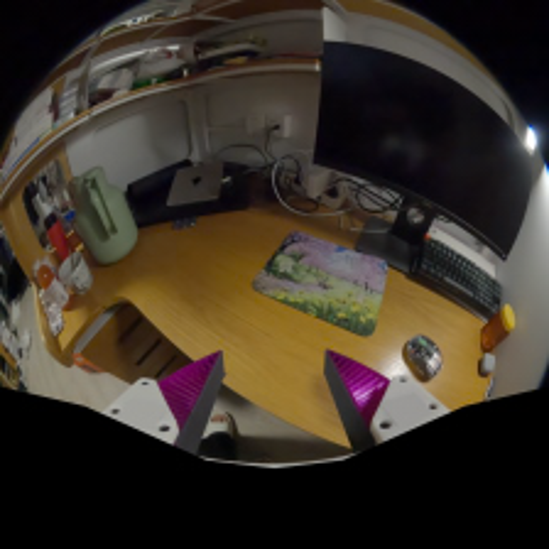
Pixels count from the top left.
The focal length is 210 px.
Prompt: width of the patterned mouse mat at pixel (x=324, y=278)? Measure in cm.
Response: About 26.9 centimeters.

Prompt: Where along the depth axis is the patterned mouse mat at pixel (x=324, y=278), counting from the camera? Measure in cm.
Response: Approximately 46.0 centimeters.

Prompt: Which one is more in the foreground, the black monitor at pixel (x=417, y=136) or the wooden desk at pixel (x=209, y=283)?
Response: Going with the black monitor.

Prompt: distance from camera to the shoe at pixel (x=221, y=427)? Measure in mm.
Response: Close to 775 millimeters.

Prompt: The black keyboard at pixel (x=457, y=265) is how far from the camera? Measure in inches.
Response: About 15.9 inches.

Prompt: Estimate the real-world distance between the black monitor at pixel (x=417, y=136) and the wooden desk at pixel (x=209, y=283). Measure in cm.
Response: About 53.8 centimeters, straight-line.

